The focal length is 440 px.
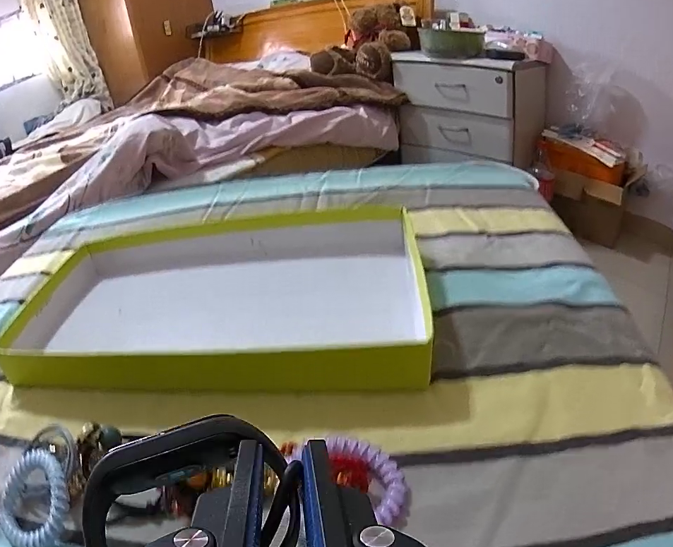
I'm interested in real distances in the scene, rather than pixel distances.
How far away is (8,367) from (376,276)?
0.263 meters

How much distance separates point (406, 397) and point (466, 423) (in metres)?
0.034

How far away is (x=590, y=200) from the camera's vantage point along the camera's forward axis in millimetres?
1270

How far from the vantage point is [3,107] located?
6.877 feet

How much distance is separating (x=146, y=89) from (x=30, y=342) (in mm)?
2221

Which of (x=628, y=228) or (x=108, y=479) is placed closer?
(x=108, y=479)

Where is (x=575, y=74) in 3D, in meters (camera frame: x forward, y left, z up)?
(1.265, -0.859, 0.735)

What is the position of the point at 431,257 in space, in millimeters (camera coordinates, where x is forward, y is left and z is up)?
(323, -72, 13)

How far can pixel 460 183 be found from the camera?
438 millimetres

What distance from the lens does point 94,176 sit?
729 mm

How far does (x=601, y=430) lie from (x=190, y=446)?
0.191 metres

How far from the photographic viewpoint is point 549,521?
14.5 cm

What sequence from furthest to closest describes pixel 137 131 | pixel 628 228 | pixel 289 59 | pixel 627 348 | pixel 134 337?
pixel 289 59 → pixel 628 228 → pixel 137 131 → pixel 134 337 → pixel 627 348

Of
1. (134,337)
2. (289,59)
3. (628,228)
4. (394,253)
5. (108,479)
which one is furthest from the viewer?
(289,59)

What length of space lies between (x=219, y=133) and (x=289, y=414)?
0.963 metres

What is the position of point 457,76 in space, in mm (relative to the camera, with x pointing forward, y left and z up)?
(1157, -365, 586)

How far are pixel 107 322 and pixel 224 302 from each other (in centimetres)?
9.1

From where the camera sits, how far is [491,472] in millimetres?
170

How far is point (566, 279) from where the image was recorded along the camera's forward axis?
0.284 meters

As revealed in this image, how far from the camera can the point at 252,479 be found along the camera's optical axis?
90 millimetres

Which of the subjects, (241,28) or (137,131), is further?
(241,28)

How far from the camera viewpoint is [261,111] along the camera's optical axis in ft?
3.709

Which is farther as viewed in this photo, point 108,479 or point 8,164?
point 8,164
